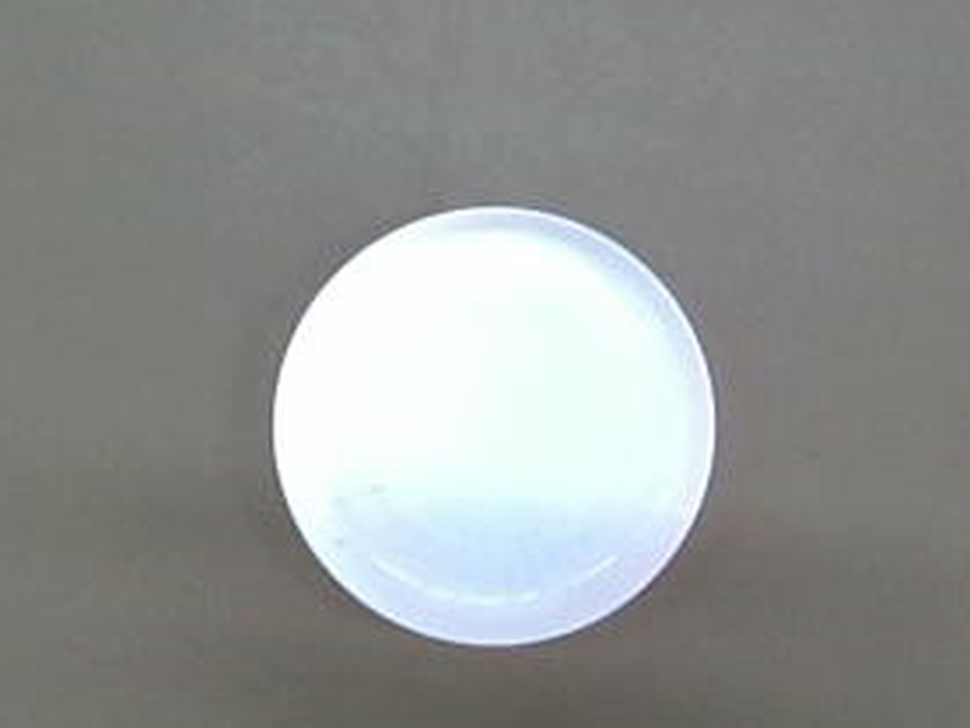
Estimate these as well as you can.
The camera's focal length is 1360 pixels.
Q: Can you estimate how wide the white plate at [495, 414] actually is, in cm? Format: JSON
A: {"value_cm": 18.3}
